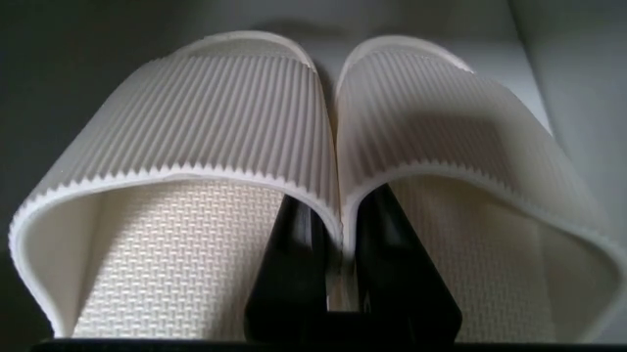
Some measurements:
The camera is separated from point column 74, row 40 by 8.4 inches.
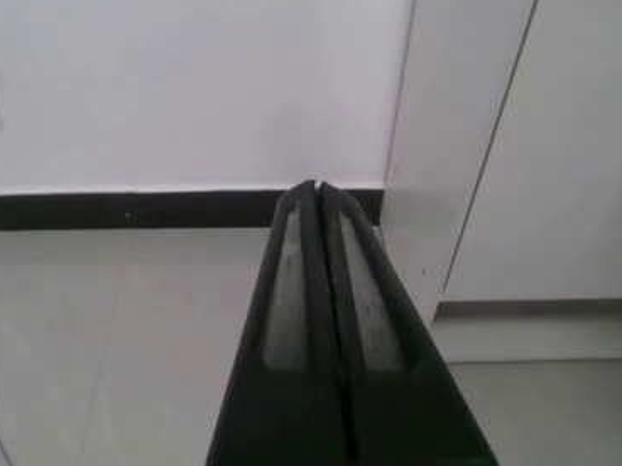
The camera is separated from point column 611, row 223 by 24.7 inches.
